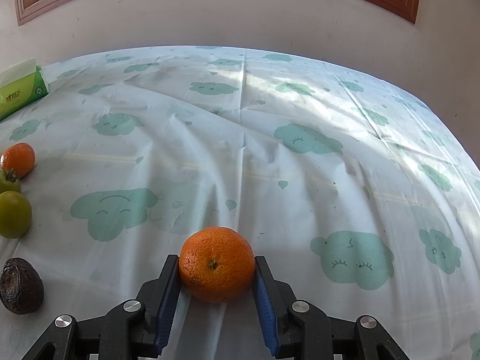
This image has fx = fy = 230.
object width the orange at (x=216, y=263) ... 1.4 inches.
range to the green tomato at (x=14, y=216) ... 4.7 inches.
